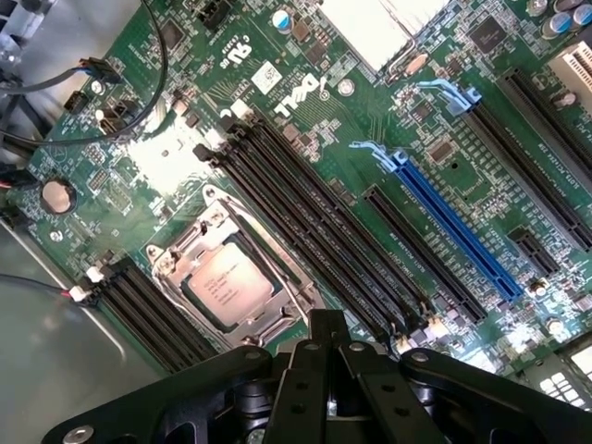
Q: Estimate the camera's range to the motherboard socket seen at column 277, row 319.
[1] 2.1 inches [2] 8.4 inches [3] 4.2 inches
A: [2] 8.4 inches
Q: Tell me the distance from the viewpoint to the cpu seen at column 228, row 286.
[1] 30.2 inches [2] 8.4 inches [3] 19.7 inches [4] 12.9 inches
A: [2] 8.4 inches
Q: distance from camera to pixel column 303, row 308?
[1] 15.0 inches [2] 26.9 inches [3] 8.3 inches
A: [3] 8.3 inches
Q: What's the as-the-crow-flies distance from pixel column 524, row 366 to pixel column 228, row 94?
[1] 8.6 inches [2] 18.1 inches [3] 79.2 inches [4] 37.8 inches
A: [1] 8.6 inches
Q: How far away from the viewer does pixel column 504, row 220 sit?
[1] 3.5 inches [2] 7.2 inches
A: [2] 7.2 inches
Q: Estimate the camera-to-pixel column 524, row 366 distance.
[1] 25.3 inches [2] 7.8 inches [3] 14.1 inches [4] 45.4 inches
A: [2] 7.8 inches
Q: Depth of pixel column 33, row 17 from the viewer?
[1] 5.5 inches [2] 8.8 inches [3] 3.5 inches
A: [2] 8.8 inches
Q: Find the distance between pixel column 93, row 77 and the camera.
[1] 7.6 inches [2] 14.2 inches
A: [1] 7.6 inches
